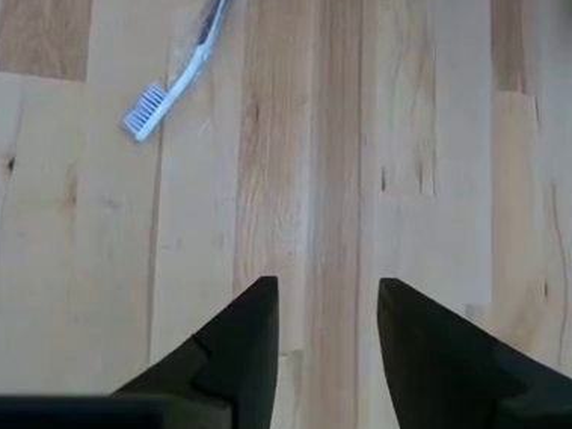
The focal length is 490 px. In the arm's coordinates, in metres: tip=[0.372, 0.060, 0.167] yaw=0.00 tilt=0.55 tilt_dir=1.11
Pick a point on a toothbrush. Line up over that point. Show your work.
Toothbrush: at (153, 106)
Spot straight below the gripper: (218, 282)
Offset right in the picture ~ -0.040 m
Offset up in the picture ~ 0.096 m
Picture right, in the arm's axes = (cos(yaw), sin(yaw)) = (cos(0.00), sin(0.00)) = (1.000, 0.000)
Picture up, in the arm's axes = (-sin(yaw), cos(yaw)) = (0.000, 1.000)
Move = offset right * picture right + offset up * picture up = -0.040 * (1.000, 0.000) + 0.096 * (0.000, 1.000) = (-0.040, 0.096) m
New position = tip + move = (0.372, 0.060) + (-0.040, 0.096) = (0.332, 0.156) m
Length of the move = sqrt((-0.040)**2 + 0.096**2) = 0.104 m
Lined up already (within 0.02 m)? 0.104 >= 0.02, so no
